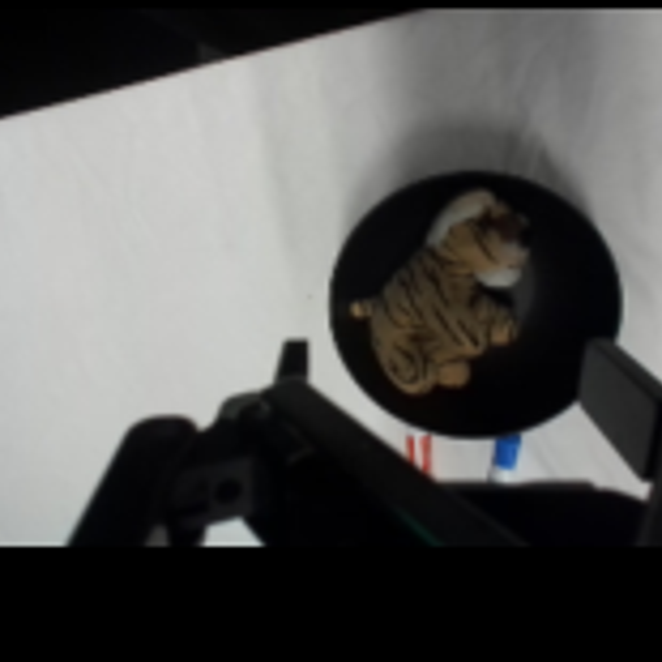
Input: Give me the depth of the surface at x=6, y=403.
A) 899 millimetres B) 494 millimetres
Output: B)
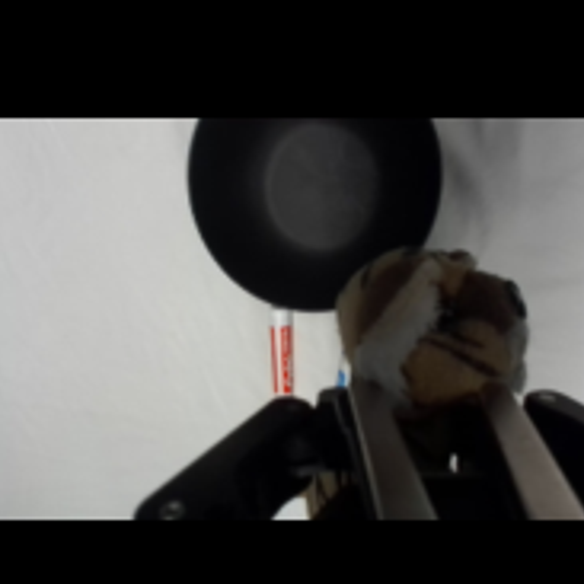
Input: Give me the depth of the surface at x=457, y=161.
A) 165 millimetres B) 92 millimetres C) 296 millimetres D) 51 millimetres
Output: C)
